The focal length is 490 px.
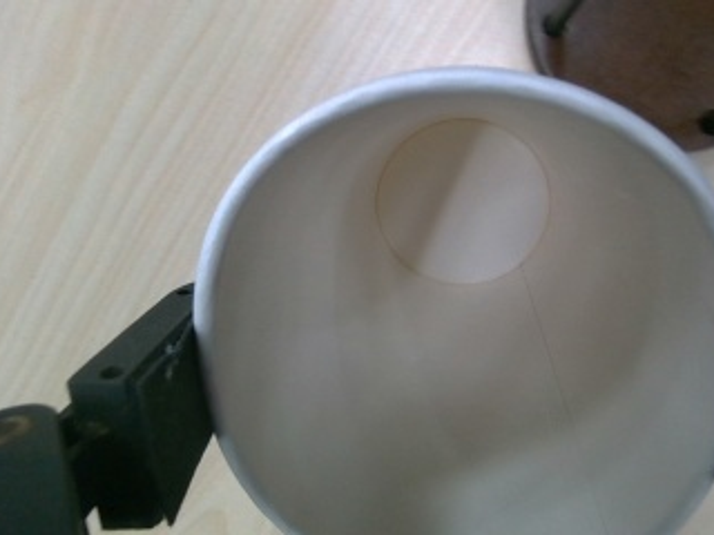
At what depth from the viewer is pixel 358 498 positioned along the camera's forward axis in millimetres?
87

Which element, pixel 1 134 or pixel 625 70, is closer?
pixel 625 70

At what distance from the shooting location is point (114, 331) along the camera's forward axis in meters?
0.223

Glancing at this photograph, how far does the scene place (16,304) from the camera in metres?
0.230

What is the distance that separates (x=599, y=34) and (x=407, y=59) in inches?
2.71

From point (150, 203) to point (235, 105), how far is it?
2.20 inches

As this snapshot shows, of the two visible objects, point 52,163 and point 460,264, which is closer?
point 460,264

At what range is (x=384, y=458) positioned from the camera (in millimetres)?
95

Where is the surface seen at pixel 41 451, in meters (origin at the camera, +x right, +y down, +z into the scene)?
(-0.035, 0.021, 0.057)

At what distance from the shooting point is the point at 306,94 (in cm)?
19.4

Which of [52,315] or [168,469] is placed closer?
[168,469]

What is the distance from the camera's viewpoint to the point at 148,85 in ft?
0.676

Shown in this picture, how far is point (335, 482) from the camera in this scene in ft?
0.287

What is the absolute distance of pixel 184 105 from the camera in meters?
0.204

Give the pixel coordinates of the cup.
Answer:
(476, 324)

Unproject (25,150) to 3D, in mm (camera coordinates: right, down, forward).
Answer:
(-144, -51, 220)

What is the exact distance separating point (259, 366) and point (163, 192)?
0.148m

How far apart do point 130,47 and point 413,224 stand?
0.140m
